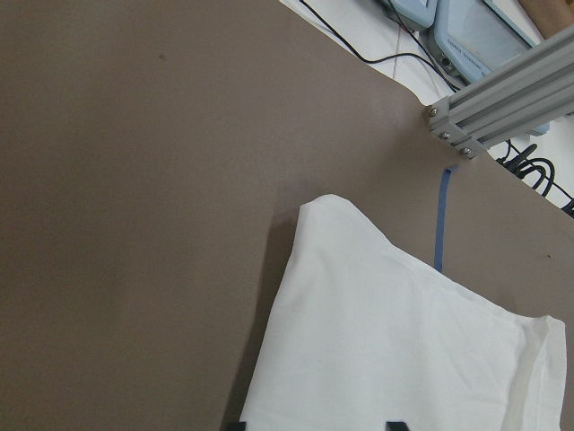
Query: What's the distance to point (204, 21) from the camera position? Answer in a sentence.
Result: Its depth is about 30.6 cm.
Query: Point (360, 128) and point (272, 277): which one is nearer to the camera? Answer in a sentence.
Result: Pretty sure it's point (272, 277).
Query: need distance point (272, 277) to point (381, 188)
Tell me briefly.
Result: Around 13.9 cm.
